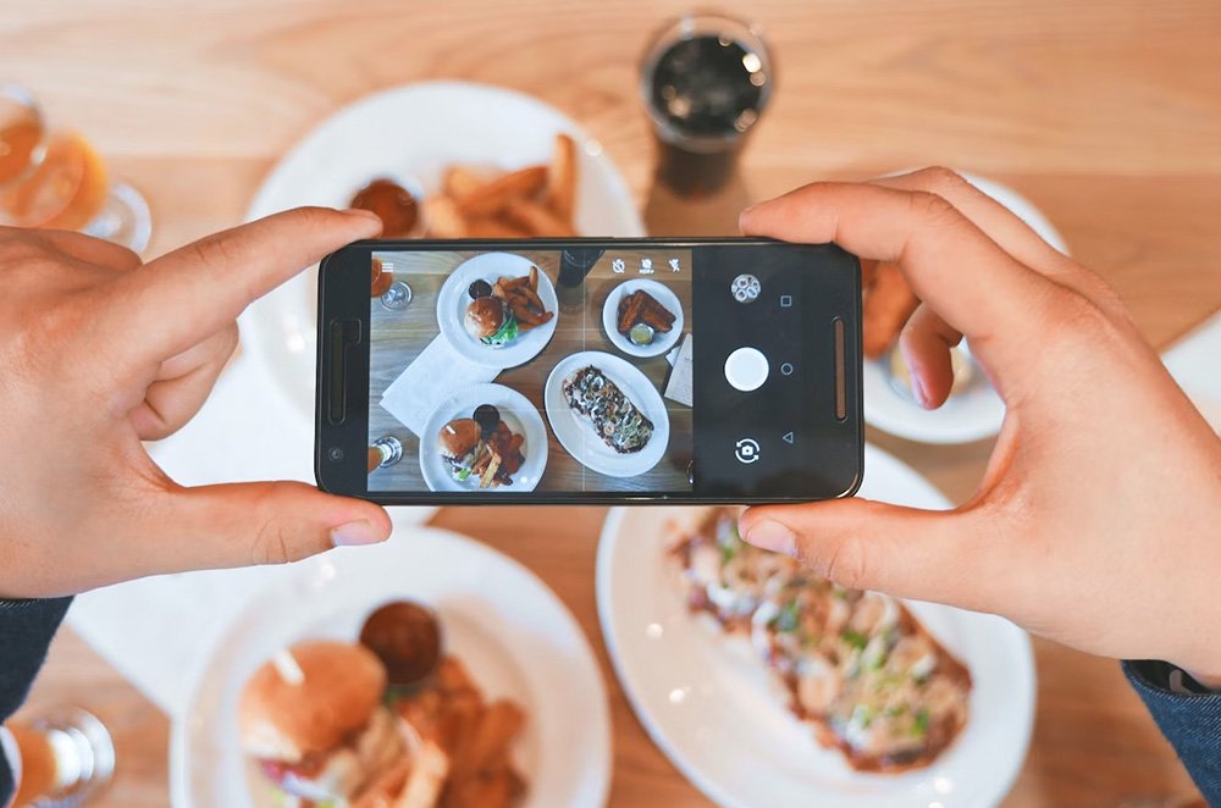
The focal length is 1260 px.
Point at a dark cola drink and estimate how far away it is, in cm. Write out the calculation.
Location: (705, 98)
Edges: (690, 195), (714, 15)
Span in pixels = √((714 - 690)² + (195 - 15)²) = 182 px
Actual span ≈ 12.3 cm
Depth = focal length × actual span / span in pixels = 1260 × 12.3 / 182 = 85.2 cm
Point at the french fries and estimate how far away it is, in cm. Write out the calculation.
Location: (507, 199)
Edges: (424, 215), (575, 186)
Span in pixels = √((575 - 424)² + (215 - 186)²) = 154 px
Actual span ≈ 10.1 cm
Depth = focal length × actual span / span in pixels = 1260 × 10.1 / 154 = 82.6 cm
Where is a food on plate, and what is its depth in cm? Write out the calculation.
Location: (830, 649)
Edges: (681, 537), (952, 740)
Span in pixels = √((952 - 681)² + (740 - 537)²) = 339 px
Actual span ≈ 22.9 cm
Depth = focal length × actual span / span in pixels = 1260 × 22.9 / 339 = 85.1 cm
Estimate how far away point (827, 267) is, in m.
0.652
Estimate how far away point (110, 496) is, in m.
0.626
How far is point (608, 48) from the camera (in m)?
0.890
